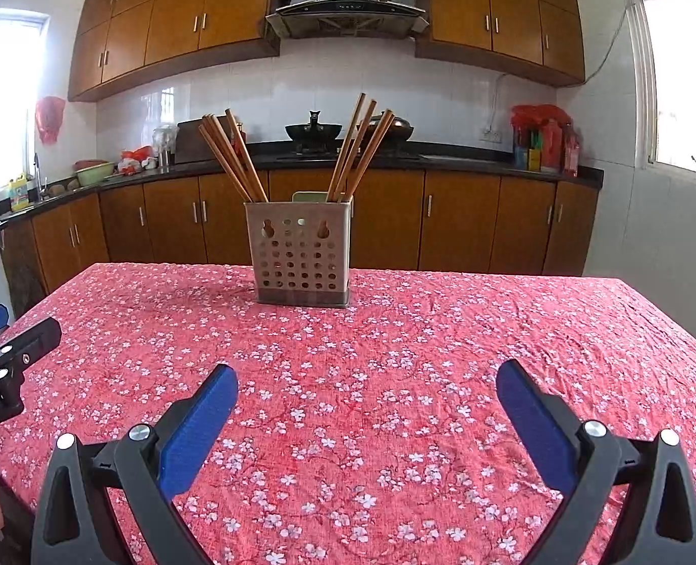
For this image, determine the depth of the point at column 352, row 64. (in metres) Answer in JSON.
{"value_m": 1.68}
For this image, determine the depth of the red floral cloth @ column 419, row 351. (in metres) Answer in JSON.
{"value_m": 0.34}
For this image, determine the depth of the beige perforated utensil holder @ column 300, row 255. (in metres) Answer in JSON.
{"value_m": 0.40}
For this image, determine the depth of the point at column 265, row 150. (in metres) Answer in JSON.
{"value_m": 1.90}
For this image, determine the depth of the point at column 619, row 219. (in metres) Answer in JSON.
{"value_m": 1.29}
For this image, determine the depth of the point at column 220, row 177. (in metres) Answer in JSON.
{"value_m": 1.43}
